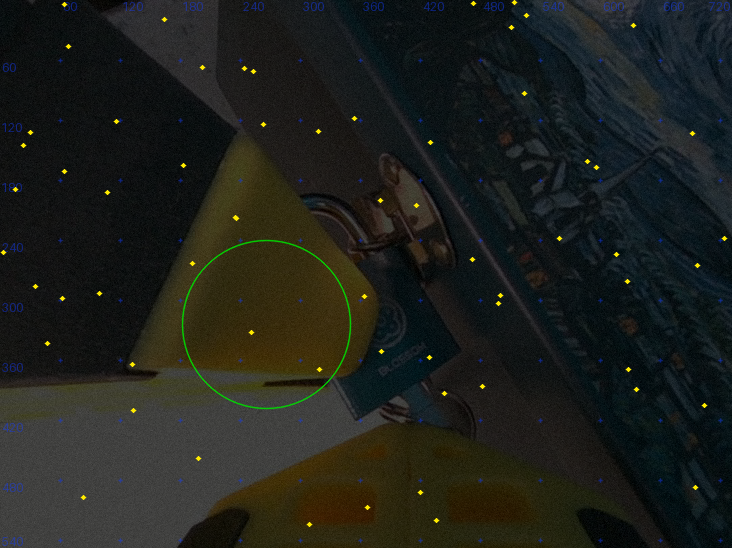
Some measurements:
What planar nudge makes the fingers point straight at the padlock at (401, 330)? 2 mm to the left, 17 mm up.
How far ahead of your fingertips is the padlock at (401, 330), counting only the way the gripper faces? 12 mm.
